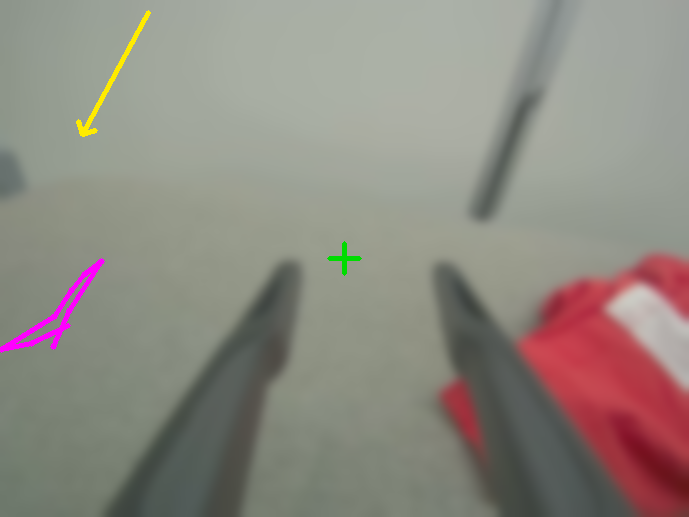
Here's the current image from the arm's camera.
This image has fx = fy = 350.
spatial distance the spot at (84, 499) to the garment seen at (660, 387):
27.2 centimetres
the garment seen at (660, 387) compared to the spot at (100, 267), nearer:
The garment seen at (660, 387)
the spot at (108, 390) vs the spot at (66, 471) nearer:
The spot at (66, 471)
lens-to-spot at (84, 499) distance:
15.4 centimetres
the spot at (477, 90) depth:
60.8 centimetres
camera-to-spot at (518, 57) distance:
57.0 centimetres
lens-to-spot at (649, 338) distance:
17.8 centimetres
